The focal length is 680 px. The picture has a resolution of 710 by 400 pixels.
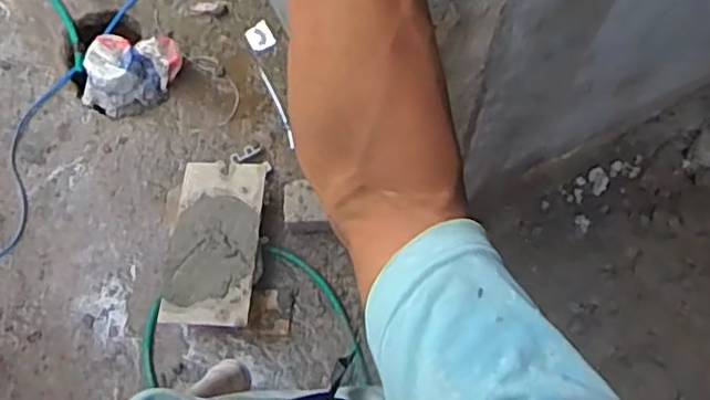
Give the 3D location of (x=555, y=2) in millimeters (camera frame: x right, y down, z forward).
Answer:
(240, -236, 810)

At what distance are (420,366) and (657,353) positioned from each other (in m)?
1.326

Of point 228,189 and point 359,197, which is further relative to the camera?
point 228,189

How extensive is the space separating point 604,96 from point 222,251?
0.863 meters

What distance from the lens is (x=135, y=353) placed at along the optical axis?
155.4 centimetres

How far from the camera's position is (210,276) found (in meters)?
1.505

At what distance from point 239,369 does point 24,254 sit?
0.957 metres

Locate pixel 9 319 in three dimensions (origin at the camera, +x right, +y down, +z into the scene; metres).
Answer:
(-0.821, 0.285, 1.606)

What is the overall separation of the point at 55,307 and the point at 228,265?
452 millimetres

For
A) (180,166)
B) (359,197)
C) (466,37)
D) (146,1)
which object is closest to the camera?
(359,197)

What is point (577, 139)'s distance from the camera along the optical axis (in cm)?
144.0

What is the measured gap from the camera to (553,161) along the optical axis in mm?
1550

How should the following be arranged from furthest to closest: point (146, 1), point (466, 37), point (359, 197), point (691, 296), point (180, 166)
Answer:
point (146, 1)
point (180, 166)
point (691, 296)
point (466, 37)
point (359, 197)

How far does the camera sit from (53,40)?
1.893 m

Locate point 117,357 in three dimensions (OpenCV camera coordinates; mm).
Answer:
(-546, 363, 1557)

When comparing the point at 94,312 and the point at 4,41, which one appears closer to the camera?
the point at 94,312

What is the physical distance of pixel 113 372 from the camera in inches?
60.83

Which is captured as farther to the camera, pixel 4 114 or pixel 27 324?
pixel 4 114

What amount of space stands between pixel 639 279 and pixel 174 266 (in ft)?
3.421

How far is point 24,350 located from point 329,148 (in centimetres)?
149.8

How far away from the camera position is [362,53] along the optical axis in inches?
12.18

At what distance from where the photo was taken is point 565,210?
1.557 meters

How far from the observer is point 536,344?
0.296 meters
